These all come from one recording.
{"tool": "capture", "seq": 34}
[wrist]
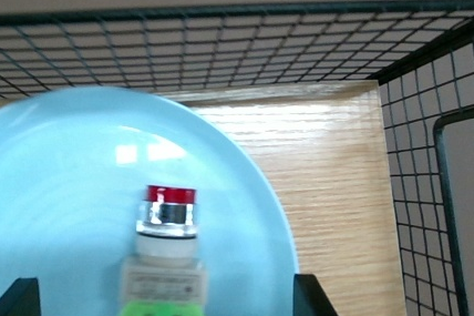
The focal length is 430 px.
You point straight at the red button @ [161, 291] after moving 5 millimetres to the left and 15 millimetres down.
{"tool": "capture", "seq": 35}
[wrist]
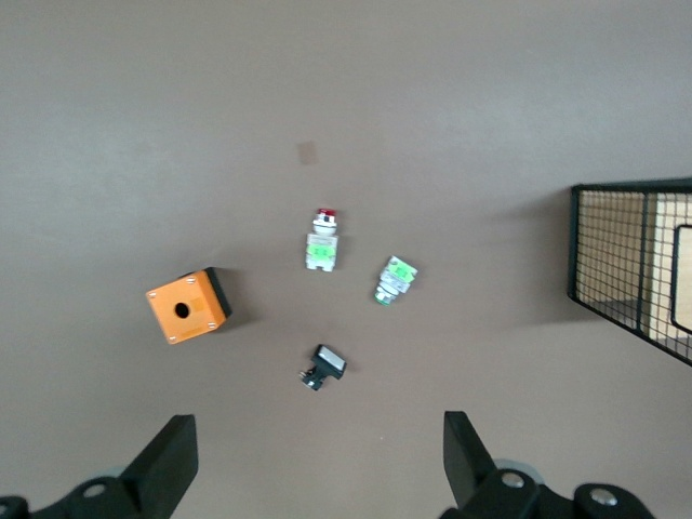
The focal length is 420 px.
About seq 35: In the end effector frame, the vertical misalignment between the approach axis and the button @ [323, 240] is 59 millimetres up.
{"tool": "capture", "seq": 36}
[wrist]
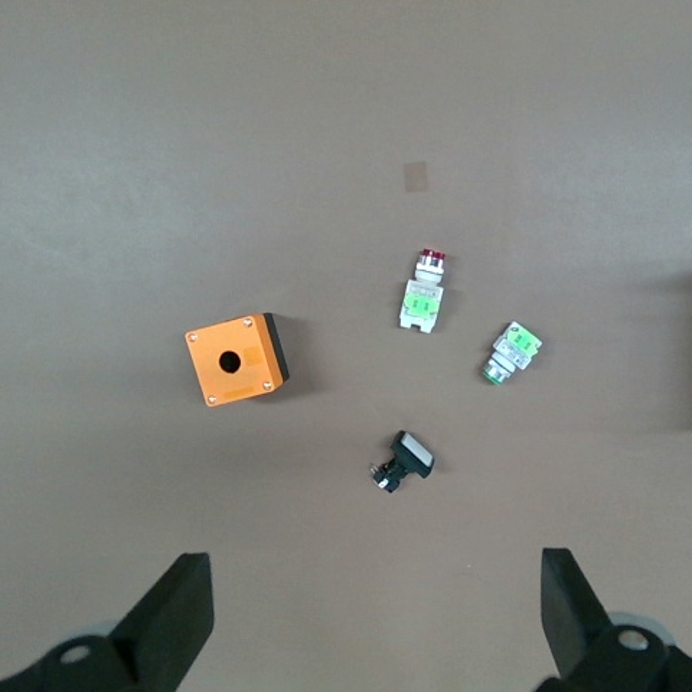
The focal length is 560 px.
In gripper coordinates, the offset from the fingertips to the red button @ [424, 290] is 19 millimetres to the right, 89 millimetres up and 413 millimetres forward.
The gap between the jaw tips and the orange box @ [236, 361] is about 429 millimetres.
